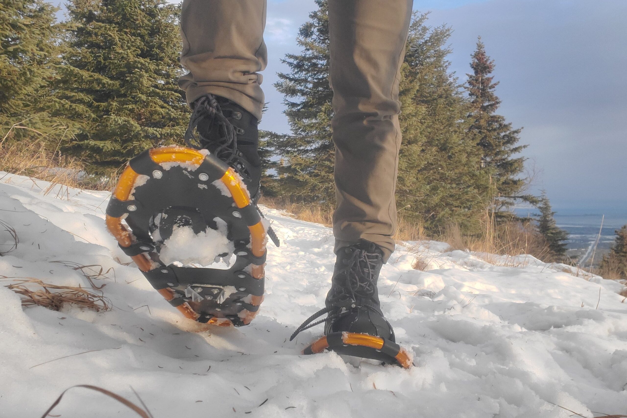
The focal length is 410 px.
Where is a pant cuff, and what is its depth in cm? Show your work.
Position in the image: (226, 95)
Edges: (187, 88), (262, 106)
Size in pixels = sqrt((262 - 187)^2 + (106 - 88)^2) = 77 px
Actual size: about 15.0 cm
Depth = focal length * actual size / size in pixels = 410 * 15.0 / 77 = 79.9 cm
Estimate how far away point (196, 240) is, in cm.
70.8
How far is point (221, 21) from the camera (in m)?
0.776
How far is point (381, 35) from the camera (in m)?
0.817
